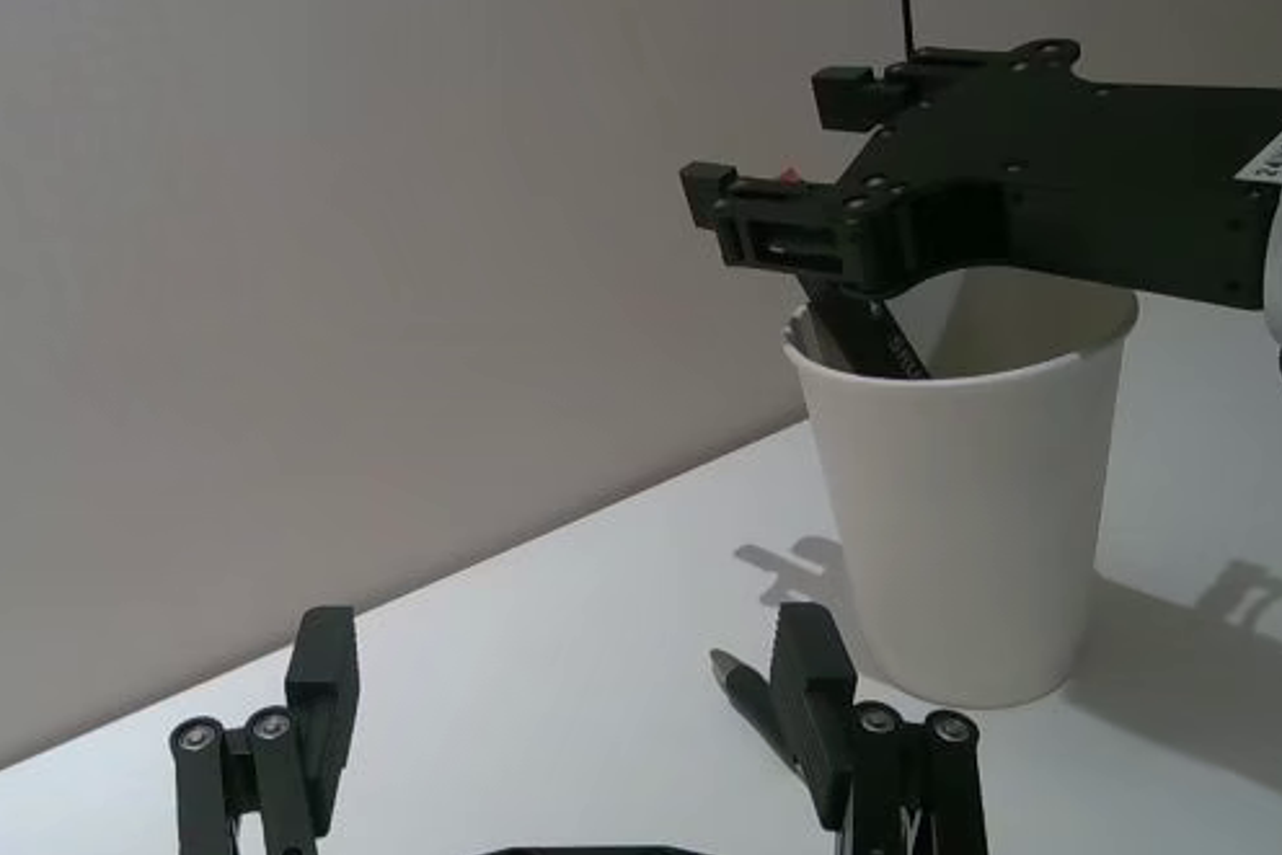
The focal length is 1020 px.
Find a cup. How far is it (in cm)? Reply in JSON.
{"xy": [965, 476], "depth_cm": 25.1}
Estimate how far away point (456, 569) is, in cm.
43.4
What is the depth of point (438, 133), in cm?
37.1
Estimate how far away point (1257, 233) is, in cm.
18.2
